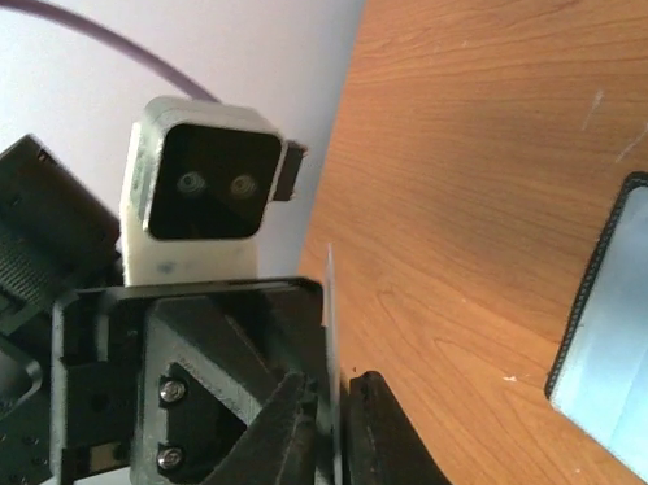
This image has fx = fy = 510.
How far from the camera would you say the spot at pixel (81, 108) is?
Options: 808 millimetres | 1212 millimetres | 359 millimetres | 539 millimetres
539 millimetres
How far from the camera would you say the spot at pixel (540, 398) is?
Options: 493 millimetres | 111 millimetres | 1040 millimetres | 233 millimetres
233 millimetres
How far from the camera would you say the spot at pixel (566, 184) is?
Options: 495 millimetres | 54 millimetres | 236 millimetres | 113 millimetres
236 millimetres
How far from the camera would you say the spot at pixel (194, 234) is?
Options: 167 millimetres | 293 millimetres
167 millimetres
